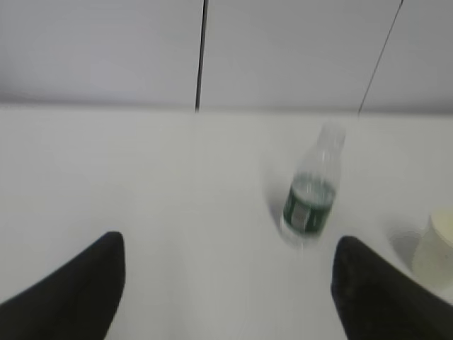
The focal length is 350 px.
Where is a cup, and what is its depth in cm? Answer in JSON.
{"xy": [438, 248], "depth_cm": 40.4}
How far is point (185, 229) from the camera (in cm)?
48.4
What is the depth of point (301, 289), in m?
0.428
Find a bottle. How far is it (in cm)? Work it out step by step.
Pixel: (311, 192)
Opposite edges: (293, 176), (337, 192)
Apparent span = √((337 − 293)² + (192 − 176)²) = 47 px
True span ≈ 5.6 cm
Depth = focal length × true span ÷ apparent span = 350 × 5.6 ÷ 47 = 41.7 cm
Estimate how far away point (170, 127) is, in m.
0.680
